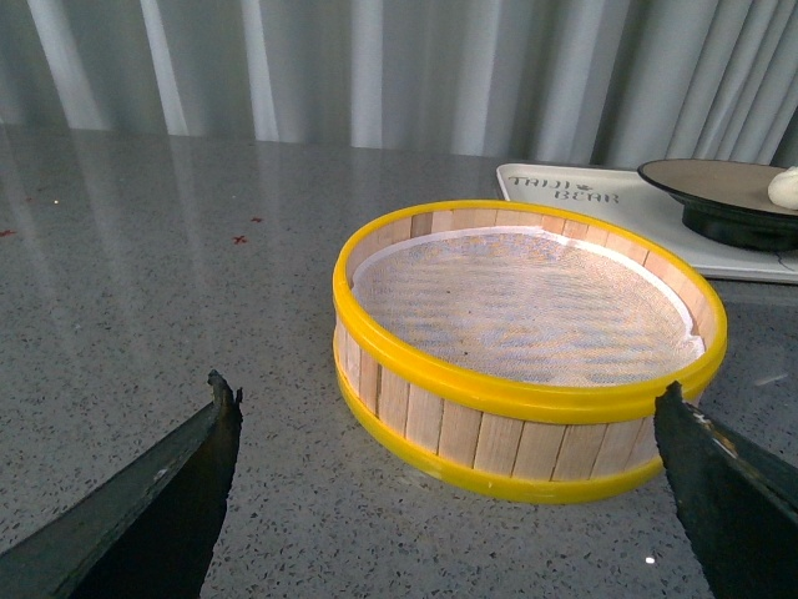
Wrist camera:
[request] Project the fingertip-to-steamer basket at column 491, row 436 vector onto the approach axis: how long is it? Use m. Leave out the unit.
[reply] 0.082
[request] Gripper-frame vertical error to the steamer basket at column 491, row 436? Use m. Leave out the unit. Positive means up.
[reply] -0.088
